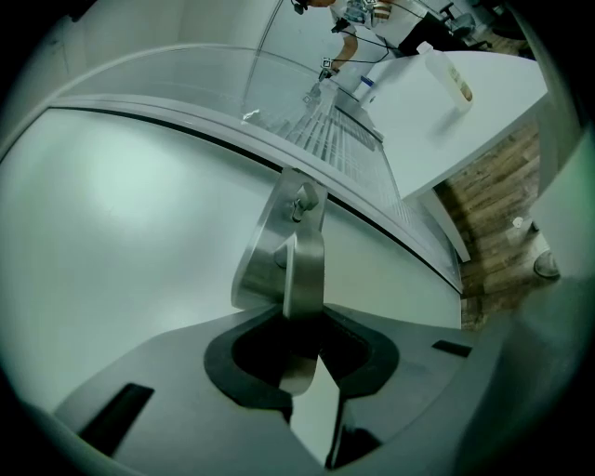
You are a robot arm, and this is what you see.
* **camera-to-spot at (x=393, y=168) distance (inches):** 14.3
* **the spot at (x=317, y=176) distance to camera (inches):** 7.6
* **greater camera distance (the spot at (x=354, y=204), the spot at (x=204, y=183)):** spot at (x=354, y=204)
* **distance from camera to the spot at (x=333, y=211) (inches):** 8.5
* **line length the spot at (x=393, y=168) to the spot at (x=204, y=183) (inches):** 19.1
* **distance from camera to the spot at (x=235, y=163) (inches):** 6.7
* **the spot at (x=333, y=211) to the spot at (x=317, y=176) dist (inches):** 2.4
